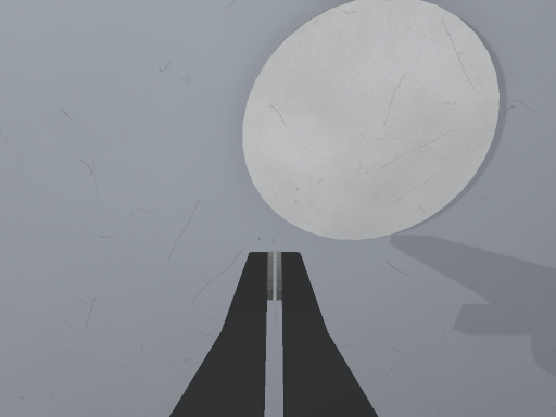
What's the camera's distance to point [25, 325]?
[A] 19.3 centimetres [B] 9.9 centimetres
A
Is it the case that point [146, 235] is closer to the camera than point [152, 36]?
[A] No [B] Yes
A
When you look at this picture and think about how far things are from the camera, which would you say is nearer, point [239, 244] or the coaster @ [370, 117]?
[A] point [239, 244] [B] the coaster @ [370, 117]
B
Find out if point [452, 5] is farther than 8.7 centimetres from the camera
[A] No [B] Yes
B
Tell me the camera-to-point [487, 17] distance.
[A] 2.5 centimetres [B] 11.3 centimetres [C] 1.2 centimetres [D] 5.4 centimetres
B
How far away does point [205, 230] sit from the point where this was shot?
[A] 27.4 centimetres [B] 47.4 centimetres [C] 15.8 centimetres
C
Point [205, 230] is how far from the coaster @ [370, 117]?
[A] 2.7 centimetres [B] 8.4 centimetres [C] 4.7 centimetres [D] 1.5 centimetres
B
